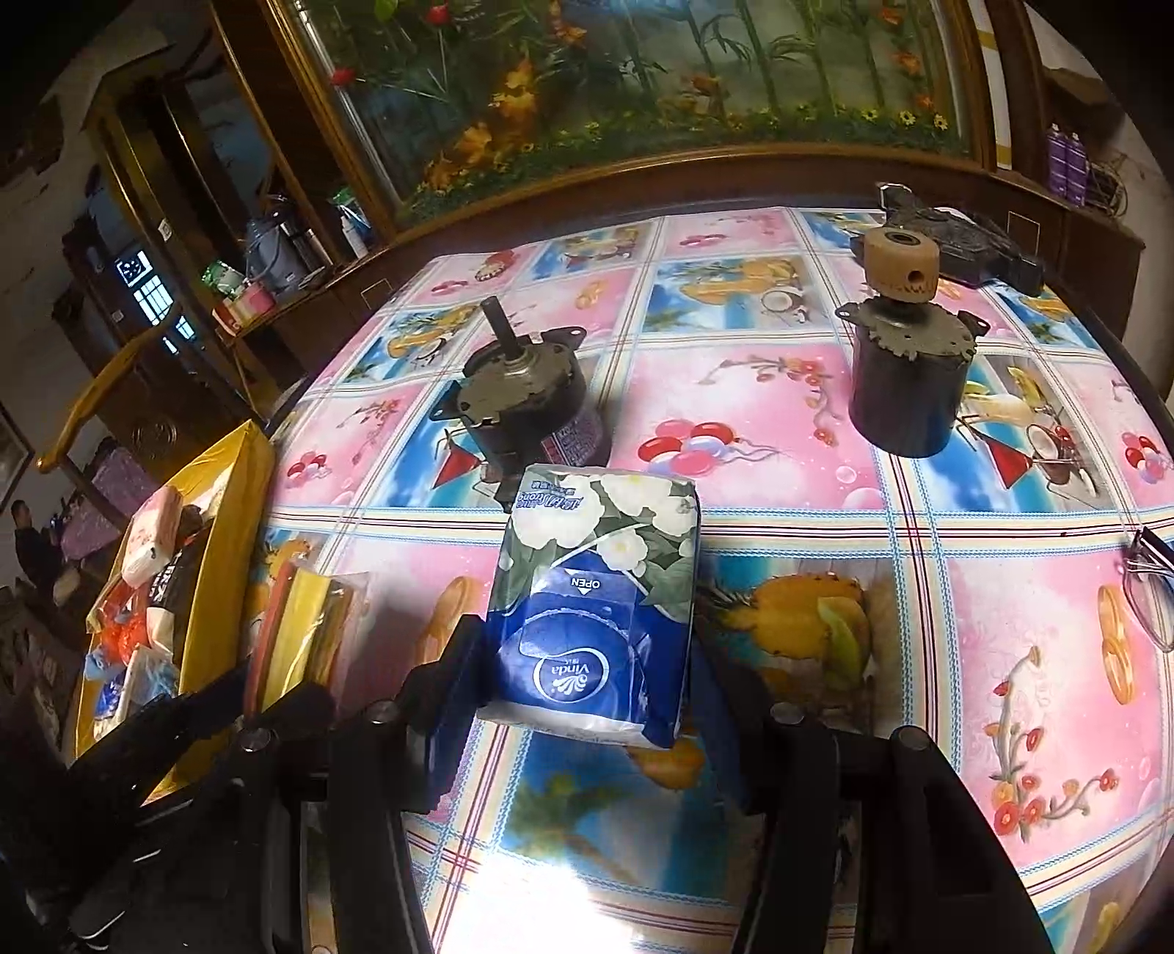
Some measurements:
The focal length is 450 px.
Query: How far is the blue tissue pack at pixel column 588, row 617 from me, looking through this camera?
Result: 10.8 centimetres
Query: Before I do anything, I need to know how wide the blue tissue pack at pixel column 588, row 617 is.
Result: 5.2 centimetres
